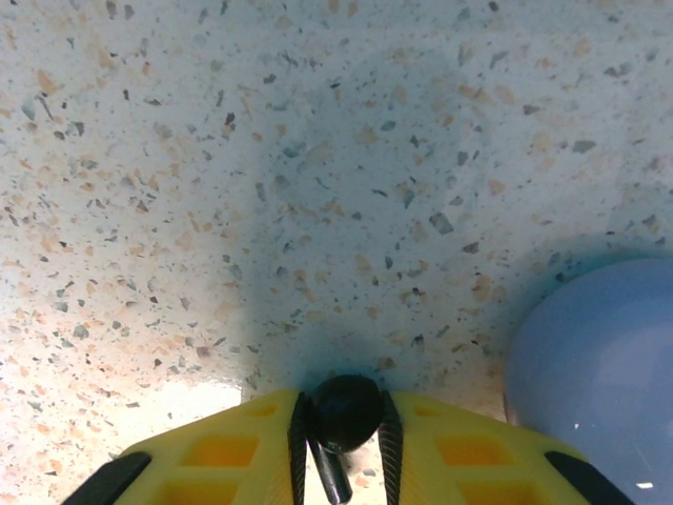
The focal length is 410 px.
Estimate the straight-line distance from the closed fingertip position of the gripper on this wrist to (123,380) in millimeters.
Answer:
52

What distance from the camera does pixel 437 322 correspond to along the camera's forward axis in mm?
85

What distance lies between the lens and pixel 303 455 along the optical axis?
0.087 meters

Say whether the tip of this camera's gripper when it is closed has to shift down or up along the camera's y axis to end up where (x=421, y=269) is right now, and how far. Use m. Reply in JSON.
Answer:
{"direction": "up", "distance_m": 0.032}

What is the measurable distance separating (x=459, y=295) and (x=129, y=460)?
0.064 m

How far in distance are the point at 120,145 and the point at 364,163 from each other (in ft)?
0.159

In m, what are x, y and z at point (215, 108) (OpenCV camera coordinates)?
(-0.023, -0.028, 0.077)

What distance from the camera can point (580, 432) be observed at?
70 mm

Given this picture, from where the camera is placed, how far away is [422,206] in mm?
79

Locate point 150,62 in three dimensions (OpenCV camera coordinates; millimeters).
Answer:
(-35, -36, 76)

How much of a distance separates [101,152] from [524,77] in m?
0.081

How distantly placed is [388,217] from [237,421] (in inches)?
1.85

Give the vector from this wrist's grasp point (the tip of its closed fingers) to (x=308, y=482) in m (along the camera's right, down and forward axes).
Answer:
(-0.009, 0.021, 0.007)

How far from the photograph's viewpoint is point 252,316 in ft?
0.291

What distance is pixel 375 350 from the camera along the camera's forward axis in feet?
0.290

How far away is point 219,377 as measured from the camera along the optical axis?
0.308 ft

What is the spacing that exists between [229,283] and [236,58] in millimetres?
44

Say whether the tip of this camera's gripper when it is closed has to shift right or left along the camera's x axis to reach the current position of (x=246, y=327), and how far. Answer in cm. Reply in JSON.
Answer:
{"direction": "left", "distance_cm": 2.1}

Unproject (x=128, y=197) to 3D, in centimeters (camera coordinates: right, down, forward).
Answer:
(-4.3, -1.2, 8.4)

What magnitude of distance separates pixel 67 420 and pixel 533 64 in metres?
0.129

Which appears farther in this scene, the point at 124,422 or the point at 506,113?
the point at 124,422

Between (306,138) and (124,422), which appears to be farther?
(124,422)

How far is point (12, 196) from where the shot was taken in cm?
8.6

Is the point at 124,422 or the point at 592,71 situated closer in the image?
the point at 592,71

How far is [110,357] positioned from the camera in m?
0.095
